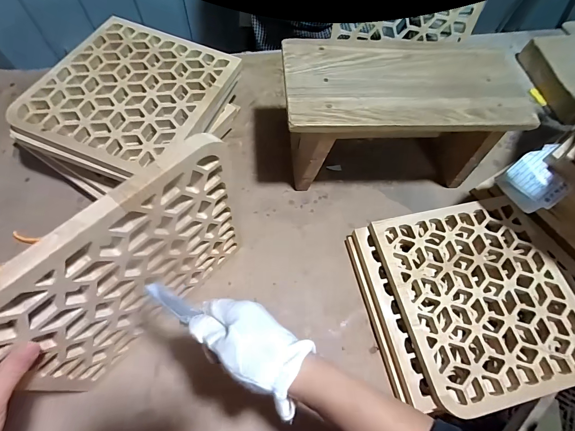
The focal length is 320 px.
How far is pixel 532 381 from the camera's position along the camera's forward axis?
0.48 m

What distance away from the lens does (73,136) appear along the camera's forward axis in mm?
514

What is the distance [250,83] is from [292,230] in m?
0.42

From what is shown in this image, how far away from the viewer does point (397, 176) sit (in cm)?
67.2

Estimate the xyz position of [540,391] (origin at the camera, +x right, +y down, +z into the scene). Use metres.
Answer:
(0.375, 0.261, 0.472)

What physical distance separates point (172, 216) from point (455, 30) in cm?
78.3

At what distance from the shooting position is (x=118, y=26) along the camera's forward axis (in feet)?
2.10

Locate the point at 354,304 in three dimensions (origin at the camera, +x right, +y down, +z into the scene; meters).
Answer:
(0.116, 0.153, 0.548)

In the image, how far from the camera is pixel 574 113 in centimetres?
76.1

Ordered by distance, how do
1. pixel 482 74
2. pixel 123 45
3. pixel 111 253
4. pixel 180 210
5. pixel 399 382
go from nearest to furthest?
pixel 111 253, pixel 180 210, pixel 399 382, pixel 482 74, pixel 123 45

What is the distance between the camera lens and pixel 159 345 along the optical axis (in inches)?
19.33

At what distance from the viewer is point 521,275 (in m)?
0.55

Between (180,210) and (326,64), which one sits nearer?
(180,210)

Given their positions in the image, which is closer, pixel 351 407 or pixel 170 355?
pixel 351 407

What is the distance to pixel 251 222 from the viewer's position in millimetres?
594

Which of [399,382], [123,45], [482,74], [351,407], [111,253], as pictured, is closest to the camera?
[351,407]

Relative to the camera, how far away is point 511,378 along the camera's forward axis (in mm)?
480

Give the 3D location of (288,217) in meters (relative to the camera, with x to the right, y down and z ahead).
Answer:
(0.001, 0.003, 0.607)

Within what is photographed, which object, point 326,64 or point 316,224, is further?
point 316,224

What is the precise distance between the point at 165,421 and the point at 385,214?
0.49 metres

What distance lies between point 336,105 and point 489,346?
45.1cm

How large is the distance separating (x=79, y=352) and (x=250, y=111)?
1.826 ft

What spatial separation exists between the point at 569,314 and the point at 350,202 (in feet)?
1.36
